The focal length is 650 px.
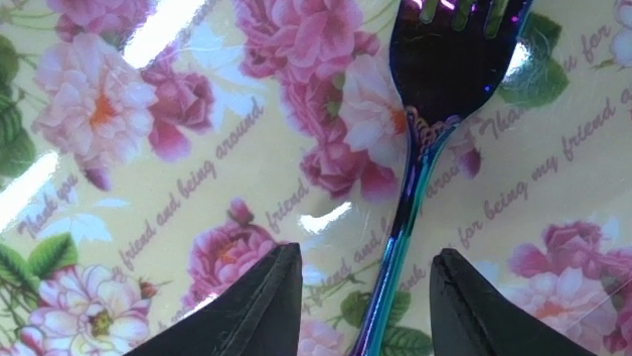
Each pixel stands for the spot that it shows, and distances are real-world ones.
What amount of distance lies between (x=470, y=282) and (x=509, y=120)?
0.05 m

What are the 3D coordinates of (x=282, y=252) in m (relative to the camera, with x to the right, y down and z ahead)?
(-0.007, 0.016, 0.143)

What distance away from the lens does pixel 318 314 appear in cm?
17.6

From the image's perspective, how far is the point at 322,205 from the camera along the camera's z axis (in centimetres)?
16.3

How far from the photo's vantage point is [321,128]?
154 millimetres

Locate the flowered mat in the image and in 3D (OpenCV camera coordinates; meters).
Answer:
[108, 23], at (-0.047, -0.035, 0.153)

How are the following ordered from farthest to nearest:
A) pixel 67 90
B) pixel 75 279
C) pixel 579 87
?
pixel 75 279 → pixel 67 90 → pixel 579 87

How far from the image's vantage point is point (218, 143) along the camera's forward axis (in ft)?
0.53

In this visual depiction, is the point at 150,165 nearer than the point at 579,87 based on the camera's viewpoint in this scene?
No

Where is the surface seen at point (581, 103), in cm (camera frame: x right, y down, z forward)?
(6.0, -1.7, 14.3)

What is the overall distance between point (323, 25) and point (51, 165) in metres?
0.08

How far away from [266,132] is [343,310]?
0.174 feet

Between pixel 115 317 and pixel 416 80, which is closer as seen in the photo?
pixel 416 80

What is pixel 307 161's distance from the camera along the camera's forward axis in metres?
0.16

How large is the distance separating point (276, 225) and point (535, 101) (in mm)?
71

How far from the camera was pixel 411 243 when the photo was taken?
0.537ft

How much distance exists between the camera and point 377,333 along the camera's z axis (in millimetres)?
174

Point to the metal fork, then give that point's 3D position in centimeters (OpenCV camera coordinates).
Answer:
[440,70], at (2.8, -2.4, 14.3)

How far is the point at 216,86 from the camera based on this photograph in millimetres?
154
